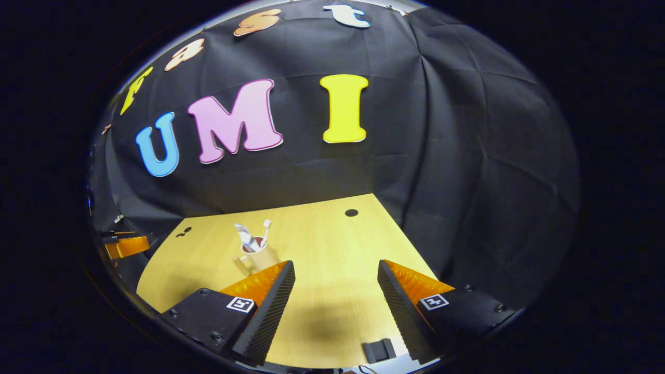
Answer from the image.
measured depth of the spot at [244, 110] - 46.8 cm.
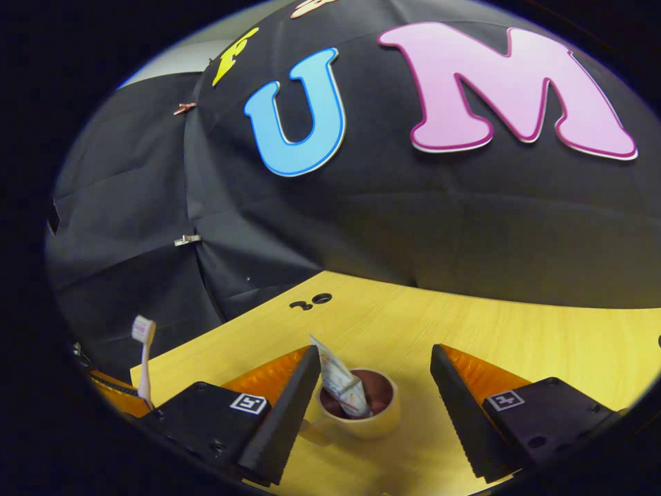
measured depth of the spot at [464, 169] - 25.8 cm.
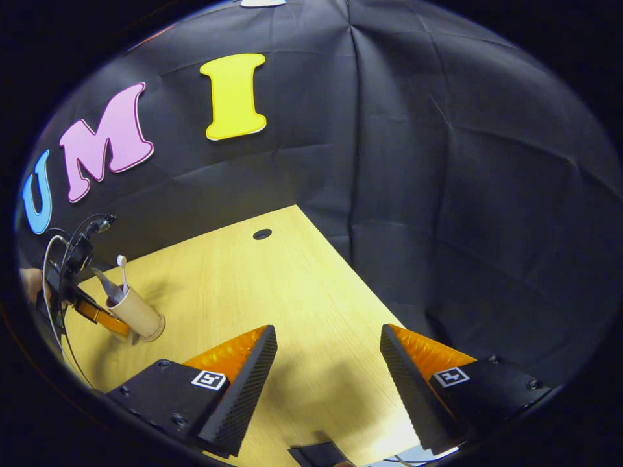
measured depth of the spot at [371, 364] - 19.3 cm.
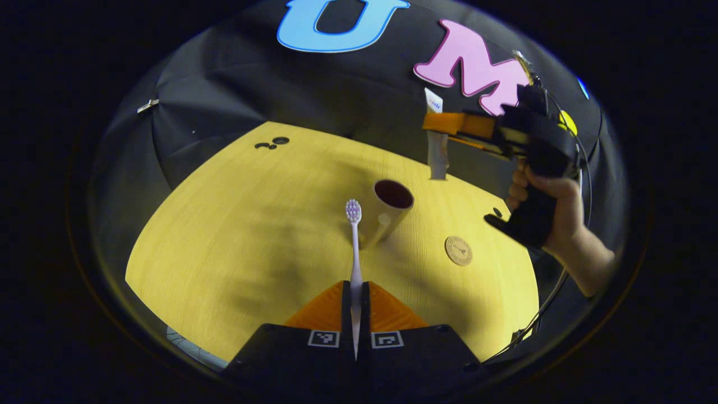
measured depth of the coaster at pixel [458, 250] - 36.9 cm.
